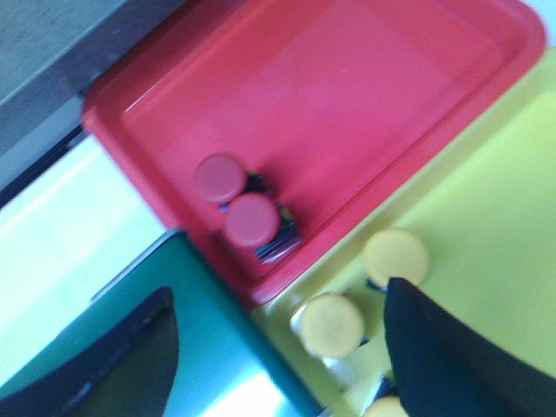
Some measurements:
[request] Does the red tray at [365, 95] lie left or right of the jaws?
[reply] Right.
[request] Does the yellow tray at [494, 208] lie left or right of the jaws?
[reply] Right.
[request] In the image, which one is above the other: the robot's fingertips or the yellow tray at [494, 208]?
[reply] The yellow tray at [494, 208].
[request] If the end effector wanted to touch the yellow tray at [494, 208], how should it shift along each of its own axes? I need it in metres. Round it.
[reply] 0.16 meters right / 0.05 meters down / 0.20 meters forward.
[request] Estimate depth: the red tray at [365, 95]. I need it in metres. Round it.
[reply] About 0.37 meters.
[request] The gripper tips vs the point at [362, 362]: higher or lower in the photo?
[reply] Higher.
